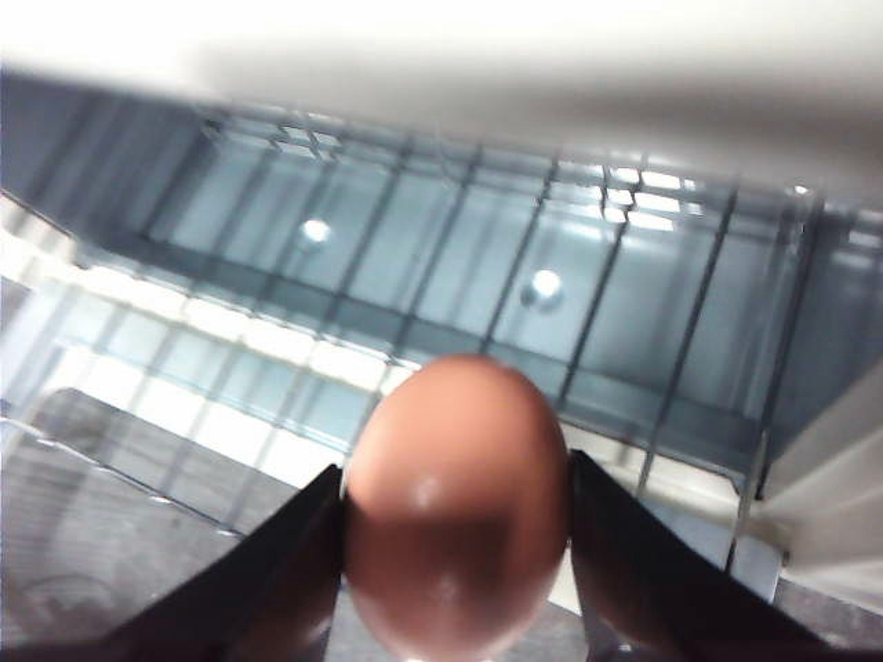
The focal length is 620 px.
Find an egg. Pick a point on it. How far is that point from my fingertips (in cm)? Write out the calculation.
Where the fingertips would meet: pixel (457, 478), depth ≈ 12.3 cm
Egg: pixel (458, 493), depth ≈ 10.0 cm
Ahead = object depth − fingertip depth = 10.0 − 12.3 = -2.3 cm
Right of the fingertips ≈ 0.0 cm
Down from the fingertips ≈ -0.3 cm
Total distance = √(ahead² + right² + down²) = √((-2.3)² + 0.0² + (-0.3)²) = 2.3 cm
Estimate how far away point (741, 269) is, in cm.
20.6
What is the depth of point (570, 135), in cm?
8.1
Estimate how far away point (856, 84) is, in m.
0.061
